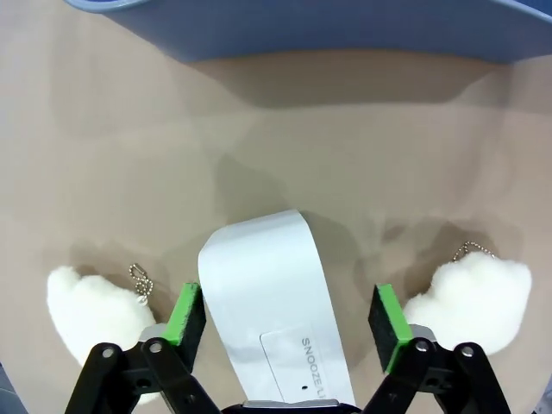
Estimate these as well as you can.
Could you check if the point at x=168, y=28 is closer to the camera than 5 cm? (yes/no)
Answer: no
